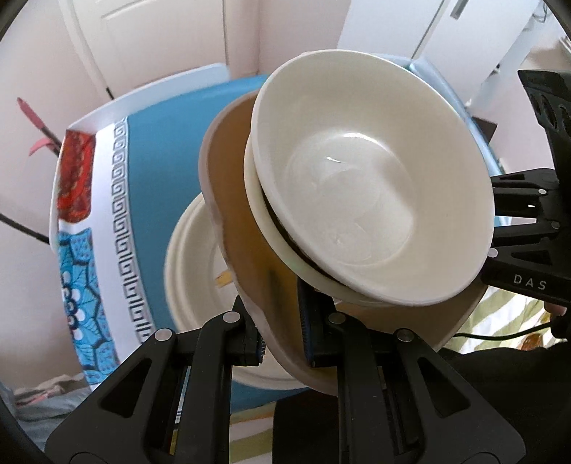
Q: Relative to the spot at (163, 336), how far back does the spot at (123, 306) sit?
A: ~130 mm
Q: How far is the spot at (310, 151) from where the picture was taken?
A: ~121 mm
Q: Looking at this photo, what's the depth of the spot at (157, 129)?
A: ~271 mm
